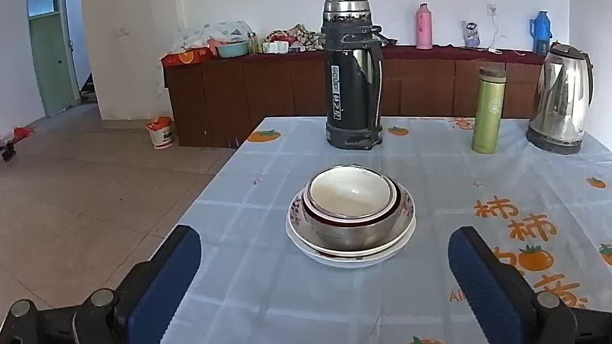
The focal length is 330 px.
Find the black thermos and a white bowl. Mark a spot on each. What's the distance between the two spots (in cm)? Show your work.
Black thermos: at (353, 77), depth: about 68.1 cm
White bowl: at (352, 192), depth: about 43.2 cm
Difference across the image: about 20.0 cm
Depth difference = 68.1 - 43.2 = 24.9 cm
Total distance = sqrt(difference across the image^2 + depth difference^2) = sqrt(20.0^2 + 24.9^2) = 31.9 cm
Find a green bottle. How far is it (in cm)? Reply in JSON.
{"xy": [488, 111], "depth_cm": 64.5}
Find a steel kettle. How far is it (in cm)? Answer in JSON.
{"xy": [560, 101], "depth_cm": 62.7}
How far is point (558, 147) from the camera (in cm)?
63.8
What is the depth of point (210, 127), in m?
2.804
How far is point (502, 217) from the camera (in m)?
0.464
